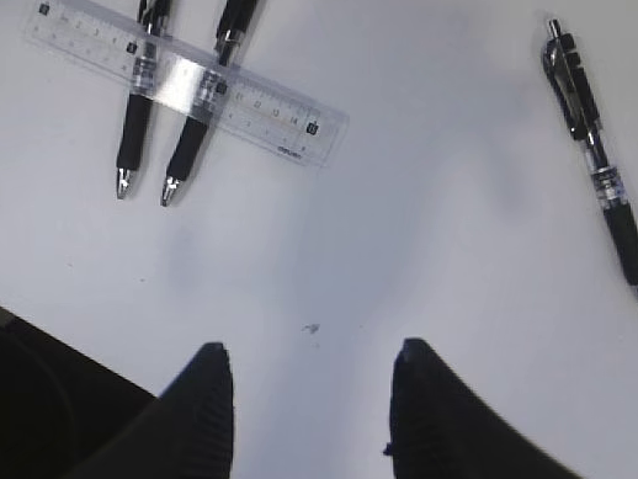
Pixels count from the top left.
For this image, determine the depth of the point at (623,147). Tell me briefly. -> Maybe 294 mm.
I want to know how far the point at (336,264) is from the point at (567,387). Tell me briefly. -> Somewhere around 128 mm.
Tell me how far into the scene the point at (567,387) sits, measured from the camera. Tell me briefly. -> It's 301 mm away.
Depth estimate for the point at (267,202), please. Tell me briefly. -> Somewhere near 311 mm.
Which has the larger distance to the camera, the point at (455,381) or the point at (386,325)? Tell me briefly. -> The point at (386,325) sits farther back.
The point at (336,264) — depth? Tell me briefly. -> 309 mm, roughly.
The point at (267,202) and the point at (623,147): distance? Tell me briefly. -> The distance is about 176 mm.
Please tell me the depth of the point at (356,191) as seen from the camera. Tell me briefly. -> Its depth is about 307 mm.
